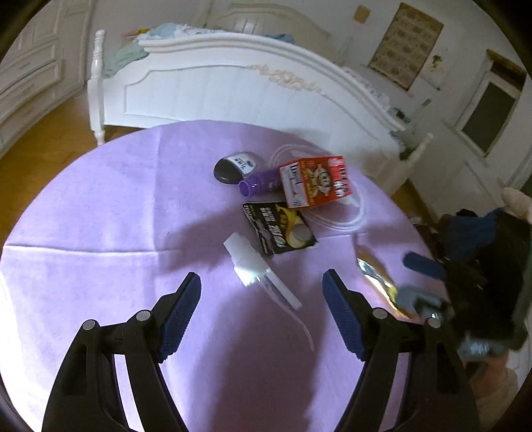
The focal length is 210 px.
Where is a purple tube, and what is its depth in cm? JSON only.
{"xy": [263, 182], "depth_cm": 20.6}
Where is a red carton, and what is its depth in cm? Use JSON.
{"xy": [313, 182], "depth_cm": 18.9}
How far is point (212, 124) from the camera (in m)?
0.26
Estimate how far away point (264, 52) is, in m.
0.63
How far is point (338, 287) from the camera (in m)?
0.09
